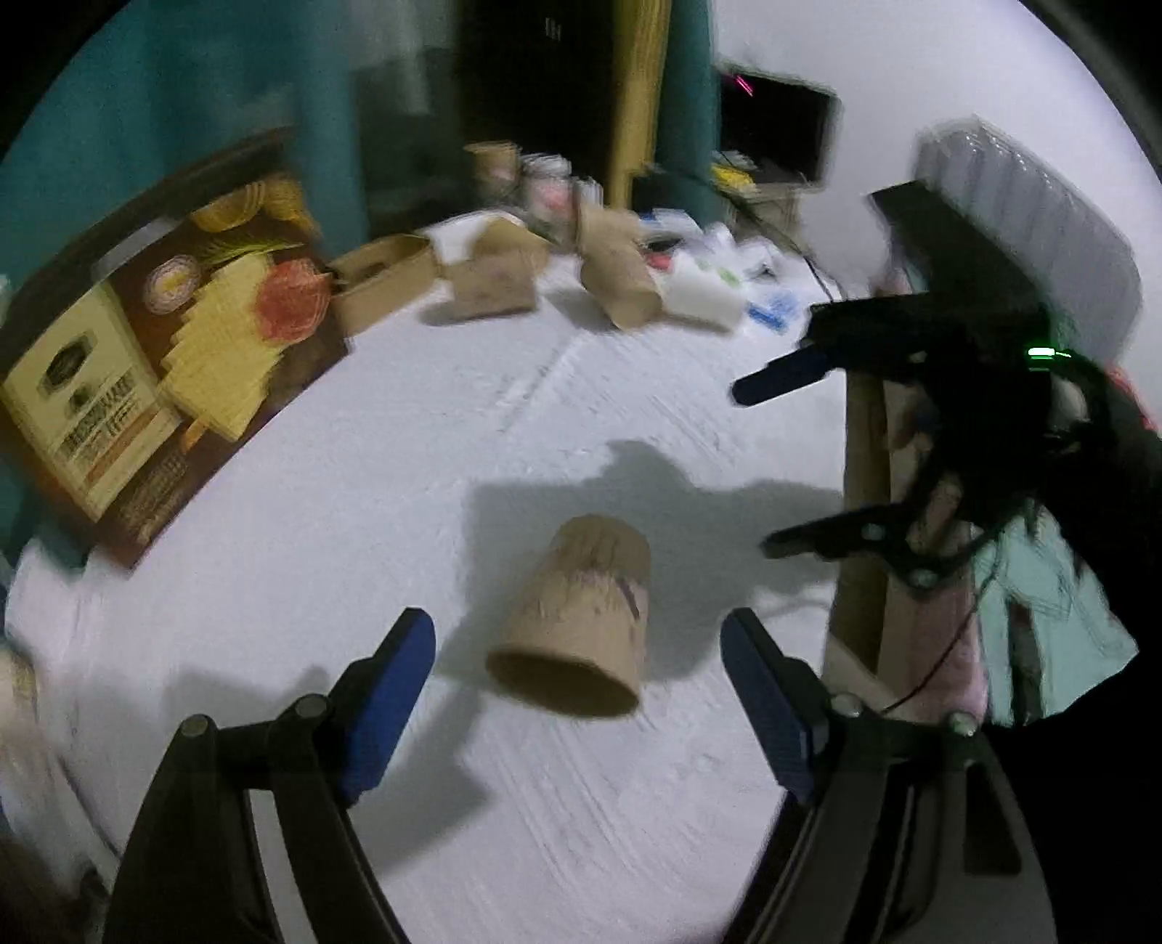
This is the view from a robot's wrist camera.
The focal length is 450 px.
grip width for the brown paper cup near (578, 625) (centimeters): 6
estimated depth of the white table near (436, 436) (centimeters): 33
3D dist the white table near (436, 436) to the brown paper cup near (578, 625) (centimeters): 22
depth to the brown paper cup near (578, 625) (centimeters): 17
